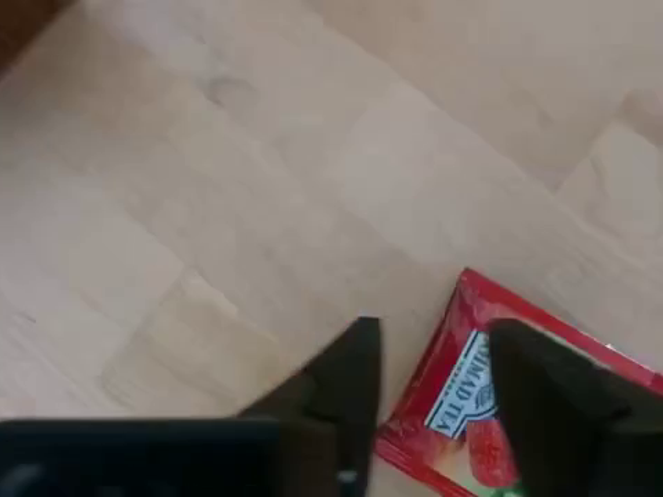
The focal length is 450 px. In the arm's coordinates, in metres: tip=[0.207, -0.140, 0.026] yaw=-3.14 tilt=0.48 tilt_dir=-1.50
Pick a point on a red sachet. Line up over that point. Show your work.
Red sachet: at (442, 442)
Where the gripper would land: (429, 321)
Offset right in the picture ≈ 0.004 m
Offset up in the picture ≈ -0.037 m
Picture right, in the arm's axes = (cos(yaw), sin(yaw)) = (cos(-3.14), sin(-3.14)) = (-1.000, -0.002)
Picture up, in the arm's axes = (-sin(yaw), cos(yaw)) = (0.002, -1.000)
Move = offset right × picture right + offset up × picture up = 0.004 × (-1.000, -0.002) + (-0.037) × (0.002, -1.000) = (-0.004, 0.037) m
Goal = tip + move = (0.207, -0.140) + (-0.004, 0.037) = (0.203, -0.103) m
Length of the move = √((-0.004)² + 0.037²) = 0.037 m
Lined up already (within 0.02 m)? 0.037 ≥ 0.02, so no
